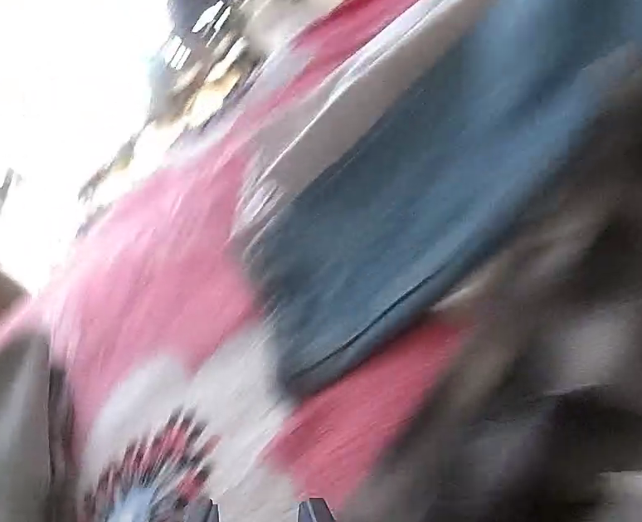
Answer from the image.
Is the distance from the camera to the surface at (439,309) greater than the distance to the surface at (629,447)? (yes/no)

yes

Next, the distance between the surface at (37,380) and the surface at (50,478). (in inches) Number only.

4.1

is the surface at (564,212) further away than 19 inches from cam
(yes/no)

no

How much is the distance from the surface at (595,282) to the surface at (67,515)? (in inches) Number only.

10.7

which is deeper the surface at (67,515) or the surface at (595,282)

surface at (67,515)

